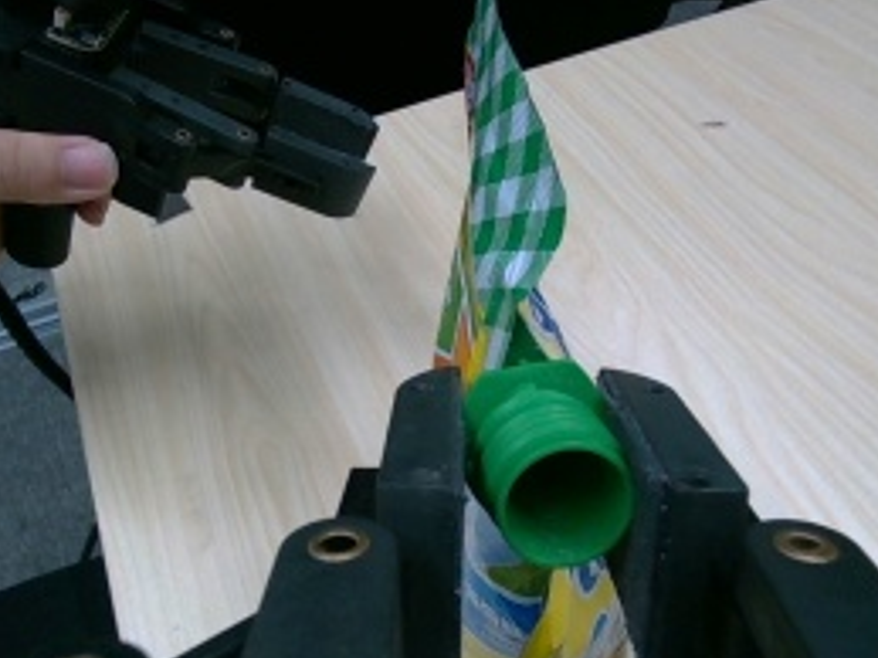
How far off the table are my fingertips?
6.6 inches
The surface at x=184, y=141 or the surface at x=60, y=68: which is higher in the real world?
the surface at x=60, y=68
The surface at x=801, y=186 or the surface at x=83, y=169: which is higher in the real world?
the surface at x=83, y=169
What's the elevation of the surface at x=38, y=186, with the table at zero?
5.0 inches
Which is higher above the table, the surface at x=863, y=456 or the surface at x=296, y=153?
the surface at x=296, y=153
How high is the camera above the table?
10.3 inches
